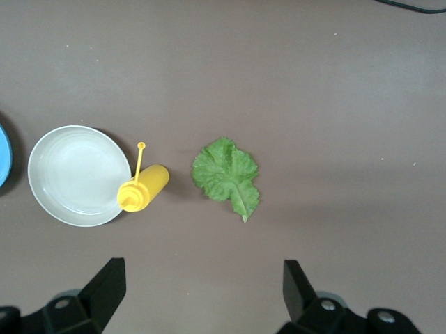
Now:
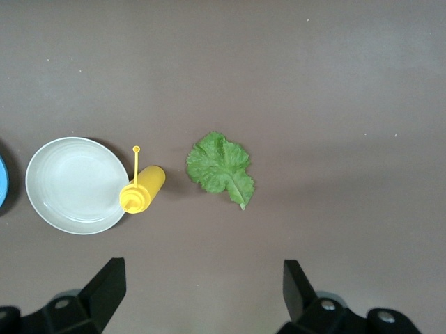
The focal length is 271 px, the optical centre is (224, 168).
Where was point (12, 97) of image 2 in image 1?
[27, 79]
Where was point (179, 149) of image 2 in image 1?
[186, 151]
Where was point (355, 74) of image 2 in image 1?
[378, 96]
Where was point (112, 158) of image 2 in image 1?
[117, 152]
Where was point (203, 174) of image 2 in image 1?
[208, 180]
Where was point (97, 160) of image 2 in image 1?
[102, 152]
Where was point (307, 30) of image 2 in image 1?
[333, 44]
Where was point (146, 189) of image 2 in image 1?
[146, 188]
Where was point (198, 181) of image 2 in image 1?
[202, 187]
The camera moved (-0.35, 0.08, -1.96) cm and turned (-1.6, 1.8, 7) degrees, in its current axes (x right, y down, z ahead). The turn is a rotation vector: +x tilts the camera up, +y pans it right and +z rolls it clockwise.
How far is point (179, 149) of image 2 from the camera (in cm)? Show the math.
Same point in image 1: (186, 151)
Lens distortion: small
Corrected for the turn = (186, 151) rotated by (1.6, -1.8, -7) degrees = (175, 149)
Disparity in x = 175 - 179 = -4 px, too small to triangulate
Depth: about 53.6 cm
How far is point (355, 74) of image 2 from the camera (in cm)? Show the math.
Same point in image 1: (378, 96)
Lens distortion: small
Corrected for the turn = (378, 96) rotated by (1.6, -1.8, -7) degrees = (358, 71)
Disparity in x = 358 - 355 = 3 px, too small to triangulate
Depth: about 52.0 cm
